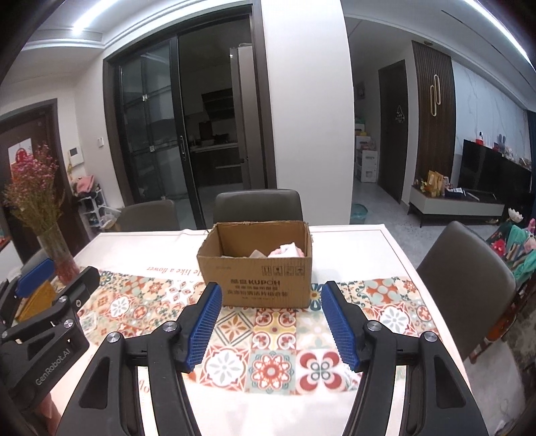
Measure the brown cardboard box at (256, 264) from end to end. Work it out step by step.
Real span ~ 22.3 cm
Opposite edges: (199, 264), (312, 264)
Span in pixels = 312 - 199 = 113 px
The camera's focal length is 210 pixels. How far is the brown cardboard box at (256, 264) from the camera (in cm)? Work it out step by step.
Depth = focal length * real span / span in pixels = 210 * 22.3 / 113 = 41.4 cm
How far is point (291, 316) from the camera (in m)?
0.428
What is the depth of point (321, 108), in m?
1.208
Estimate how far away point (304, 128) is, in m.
1.292
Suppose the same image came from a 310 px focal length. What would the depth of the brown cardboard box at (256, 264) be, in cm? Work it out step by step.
Depth = focal length * real span / span in pixels = 310 * 22.3 / 113 = 61.2 cm
